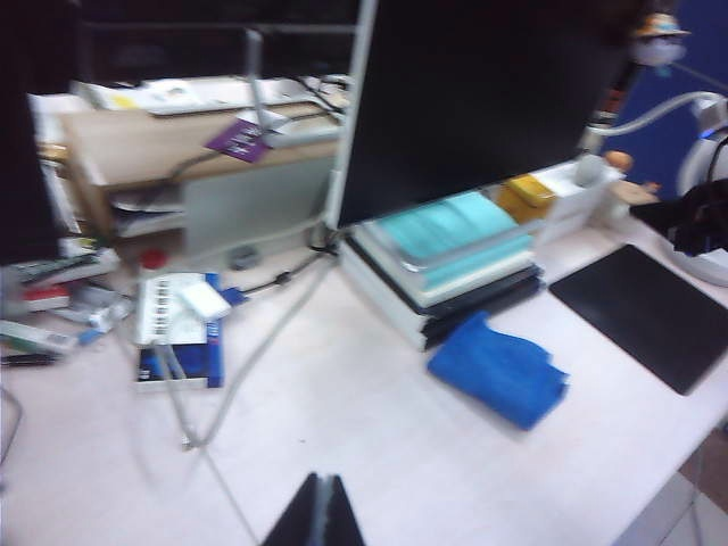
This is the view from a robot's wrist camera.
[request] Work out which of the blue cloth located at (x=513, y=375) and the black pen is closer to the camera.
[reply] the black pen
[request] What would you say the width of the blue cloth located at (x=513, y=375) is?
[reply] 17.1 cm
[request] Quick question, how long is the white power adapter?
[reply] 6.6 cm
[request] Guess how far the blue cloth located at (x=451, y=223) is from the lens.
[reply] 85.1 cm
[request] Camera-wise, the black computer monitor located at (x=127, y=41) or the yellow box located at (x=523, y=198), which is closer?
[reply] the black computer monitor
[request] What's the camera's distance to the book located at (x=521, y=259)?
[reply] 87.1 cm
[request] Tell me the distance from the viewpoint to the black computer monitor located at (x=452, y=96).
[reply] 60.4 cm
